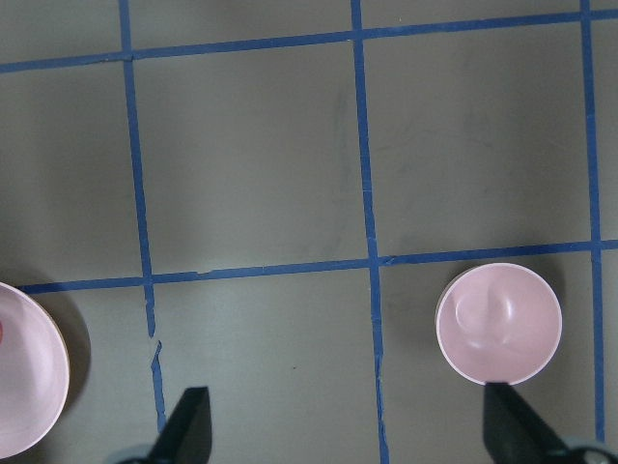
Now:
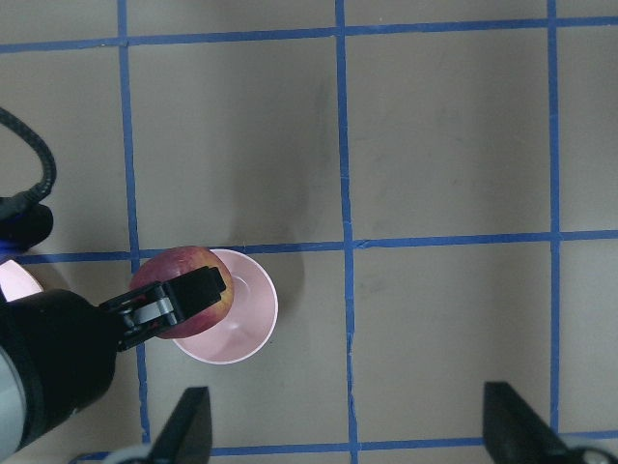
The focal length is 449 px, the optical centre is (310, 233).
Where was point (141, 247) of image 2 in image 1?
[154, 272]
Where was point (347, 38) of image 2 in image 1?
[364, 41]
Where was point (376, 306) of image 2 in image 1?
[405, 327]
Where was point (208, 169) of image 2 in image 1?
[221, 187]
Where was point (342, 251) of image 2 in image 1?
[367, 269]
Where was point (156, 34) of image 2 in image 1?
[162, 46]
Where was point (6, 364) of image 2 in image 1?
moved
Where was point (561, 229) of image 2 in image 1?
[602, 237]
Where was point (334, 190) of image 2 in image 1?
[356, 205]
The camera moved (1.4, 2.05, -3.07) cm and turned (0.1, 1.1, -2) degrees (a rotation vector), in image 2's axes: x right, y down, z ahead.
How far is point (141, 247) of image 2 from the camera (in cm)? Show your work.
Same point in image 1: (154, 272)
Lens distortion: small
Corrected for the turn = (154, 272) rotated by (-0.1, -1.1, 2) degrees = (143, 267)
Shift in y = 267 - 247 = 20 px
Pixels from centre = 267 - 233 = 34 px
Depth = (focal length · move down - pixels from centre · move ahead) / shift = (449 · 2.05 - 34 · (-3.07)) / 20 = (920.45 - (-104.38)) / 20 = 1024.83 / 20 = 51.2 cm
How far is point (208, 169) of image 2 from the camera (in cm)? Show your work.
Same point in image 1: (221, 187)
Lens distortion: small
Corrected for the turn = (221, 187) rotated by (-0.1, -1.1, 2) degrees = (214, 184)
Shift in y = 184 - 169 = 15 px
Pixels from centre = 184 - 233 = -49 px
Depth = (focal length · move down - pixels from centre · move ahead) / shift = (449 · 2.05 - (-49) · (-3.07)) / 15 = (920.45 - 150.43) / 15 = 770.02 / 15 = 51.3 cm
